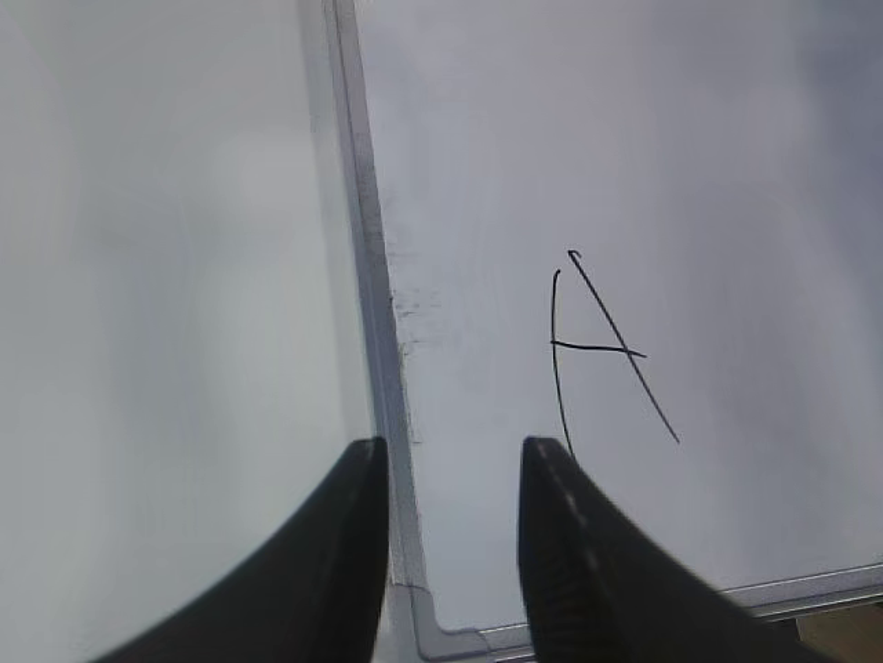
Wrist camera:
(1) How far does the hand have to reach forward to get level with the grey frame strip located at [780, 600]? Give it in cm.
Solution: 17.5
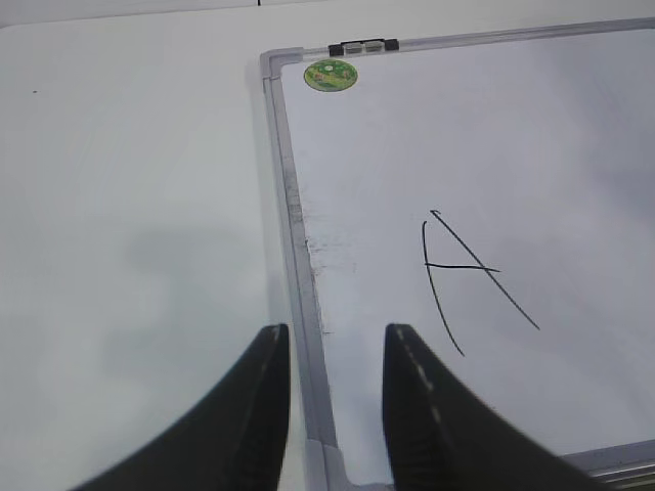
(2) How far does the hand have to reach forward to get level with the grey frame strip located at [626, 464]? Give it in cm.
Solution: 11.7
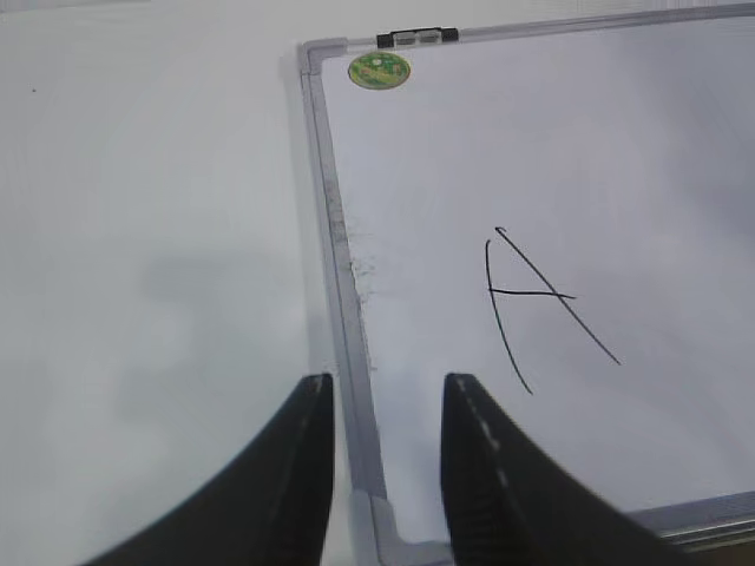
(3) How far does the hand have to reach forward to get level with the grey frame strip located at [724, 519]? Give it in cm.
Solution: 12.1
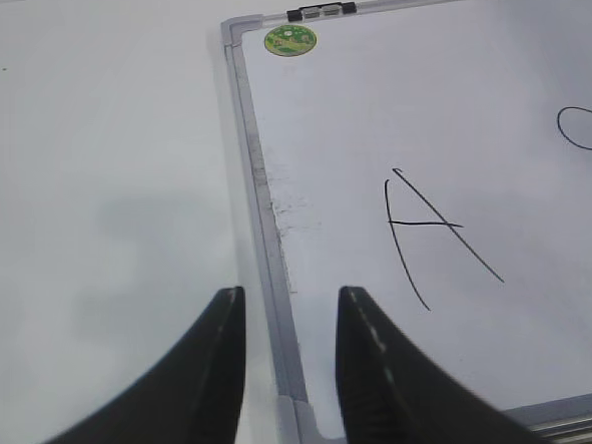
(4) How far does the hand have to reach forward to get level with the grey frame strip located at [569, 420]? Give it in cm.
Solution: 11.4
